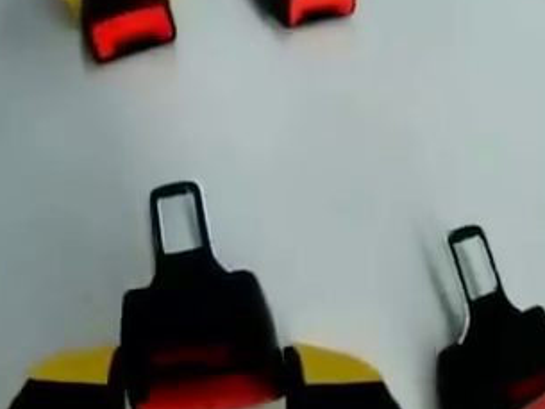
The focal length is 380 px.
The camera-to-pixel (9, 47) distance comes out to 20.2 cm.
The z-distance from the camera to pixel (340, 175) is 16.5 cm.
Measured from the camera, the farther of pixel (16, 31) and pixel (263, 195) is pixel (16, 31).
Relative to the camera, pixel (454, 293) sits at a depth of 14.4 cm.
